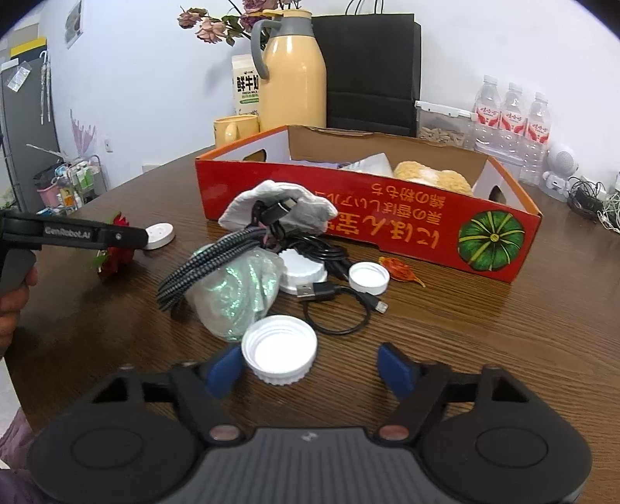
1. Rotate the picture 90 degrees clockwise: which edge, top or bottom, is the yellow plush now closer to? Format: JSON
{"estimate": "bottom"}
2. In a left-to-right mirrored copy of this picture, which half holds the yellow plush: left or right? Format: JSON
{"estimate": "left"}
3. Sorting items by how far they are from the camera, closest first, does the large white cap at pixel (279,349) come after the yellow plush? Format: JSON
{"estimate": "no"}
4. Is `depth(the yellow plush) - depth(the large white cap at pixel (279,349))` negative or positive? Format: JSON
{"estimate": "positive"}
